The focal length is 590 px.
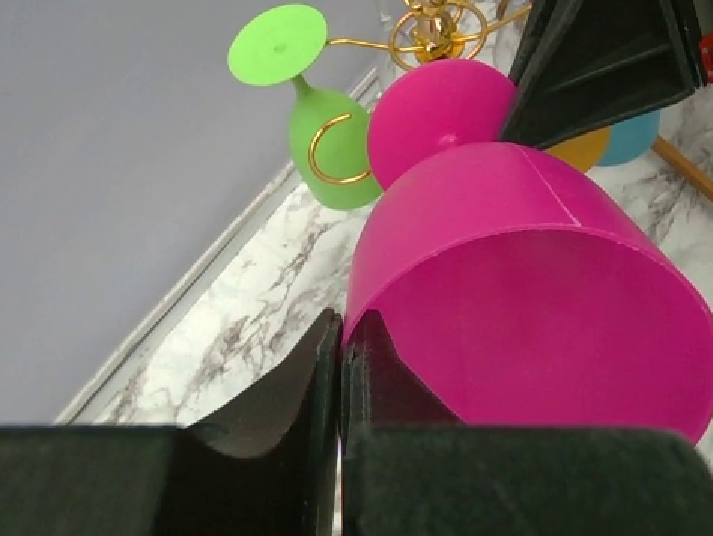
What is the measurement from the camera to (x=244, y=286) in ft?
2.342

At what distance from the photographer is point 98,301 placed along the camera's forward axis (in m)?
0.679

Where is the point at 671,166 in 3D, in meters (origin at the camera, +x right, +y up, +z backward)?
(0.333, 0.107, -0.605)

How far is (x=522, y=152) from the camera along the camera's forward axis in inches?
6.29

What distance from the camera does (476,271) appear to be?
0.187m

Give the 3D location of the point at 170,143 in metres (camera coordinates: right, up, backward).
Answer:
(-0.199, 0.134, -0.635)

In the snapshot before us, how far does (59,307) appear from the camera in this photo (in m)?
0.644

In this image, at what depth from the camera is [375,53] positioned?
2.584 feet

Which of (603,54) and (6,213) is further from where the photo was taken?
(6,213)

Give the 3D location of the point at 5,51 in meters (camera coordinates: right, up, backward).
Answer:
(-0.281, 0.173, -0.473)

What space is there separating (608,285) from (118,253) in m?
0.603

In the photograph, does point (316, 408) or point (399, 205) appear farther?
point (399, 205)

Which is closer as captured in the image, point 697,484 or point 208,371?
point 697,484

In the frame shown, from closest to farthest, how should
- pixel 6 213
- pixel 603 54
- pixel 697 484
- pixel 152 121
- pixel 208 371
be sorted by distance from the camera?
pixel 697 484
pixel 603 54
pixel 6 213
pixel 152 121
pixel 208 371

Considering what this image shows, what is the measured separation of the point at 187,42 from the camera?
584mm

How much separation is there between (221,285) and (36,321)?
7.89 inches

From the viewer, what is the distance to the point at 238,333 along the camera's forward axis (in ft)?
2.264

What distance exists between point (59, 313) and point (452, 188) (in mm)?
615

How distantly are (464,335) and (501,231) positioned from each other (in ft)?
0.252

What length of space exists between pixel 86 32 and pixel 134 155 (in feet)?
0.441

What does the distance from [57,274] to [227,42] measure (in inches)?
11.82

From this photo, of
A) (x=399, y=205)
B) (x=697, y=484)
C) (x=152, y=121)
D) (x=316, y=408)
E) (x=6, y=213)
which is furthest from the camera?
(x=152, y=121)

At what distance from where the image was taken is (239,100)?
2.194 feet
